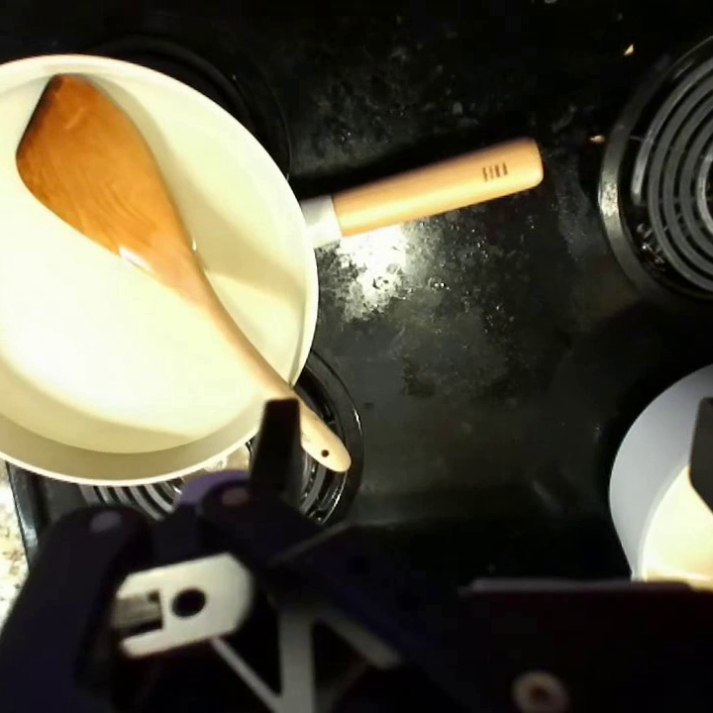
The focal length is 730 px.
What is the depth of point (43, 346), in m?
0.540
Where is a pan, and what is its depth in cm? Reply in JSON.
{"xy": [65, 362], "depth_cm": 54.4}
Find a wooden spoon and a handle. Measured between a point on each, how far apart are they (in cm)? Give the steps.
Wooden spoon: at (82, 156), depth ≈ 48.2 cm
Handle: at (487, 174), depth ≈ 47.0 cm
Difference in the image plane ≈ 26.7 cm
Depth difference = 48.2 - 47.0 = 1.2 cm
Straight-line distance = √(difference in the image plane² + depth difference²) = √(26.7² + 1.2²) = 26.7 cm
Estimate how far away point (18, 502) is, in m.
0.587
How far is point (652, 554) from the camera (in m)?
0.546
